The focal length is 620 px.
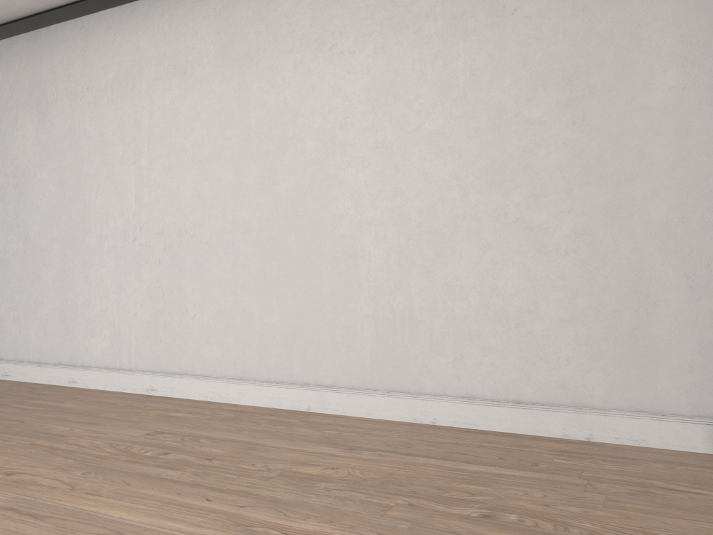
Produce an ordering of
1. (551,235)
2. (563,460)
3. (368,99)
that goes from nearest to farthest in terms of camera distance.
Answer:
(563,460), (551,235), (368,99)

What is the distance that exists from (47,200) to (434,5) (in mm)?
2906

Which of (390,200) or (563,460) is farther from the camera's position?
(390,200)

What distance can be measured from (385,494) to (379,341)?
3.82ft

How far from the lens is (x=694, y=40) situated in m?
2.48

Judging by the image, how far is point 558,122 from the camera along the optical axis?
107 inches

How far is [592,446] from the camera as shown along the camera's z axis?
2.54 m

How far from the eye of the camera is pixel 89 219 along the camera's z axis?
4.05 m

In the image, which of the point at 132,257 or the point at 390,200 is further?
the point at 132,257

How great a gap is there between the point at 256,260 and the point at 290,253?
0.23 m

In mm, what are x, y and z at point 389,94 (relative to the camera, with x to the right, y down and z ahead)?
(165, -889, 3079)

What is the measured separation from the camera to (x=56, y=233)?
4.19 meters

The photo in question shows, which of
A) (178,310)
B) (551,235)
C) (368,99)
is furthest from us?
(178,310)

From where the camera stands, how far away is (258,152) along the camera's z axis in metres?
3.44

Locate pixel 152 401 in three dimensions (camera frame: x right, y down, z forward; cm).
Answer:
(-118, 74, 356)

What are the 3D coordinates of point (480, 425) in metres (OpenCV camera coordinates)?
(0.57, 0.70, 2.84)

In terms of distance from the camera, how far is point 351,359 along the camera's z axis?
10.4ft

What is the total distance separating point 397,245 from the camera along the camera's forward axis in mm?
3056

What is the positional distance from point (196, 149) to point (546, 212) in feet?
6.74

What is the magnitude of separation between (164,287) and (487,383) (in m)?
2.03

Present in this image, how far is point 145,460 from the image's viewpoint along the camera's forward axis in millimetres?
2394

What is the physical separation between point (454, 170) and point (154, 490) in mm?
1874
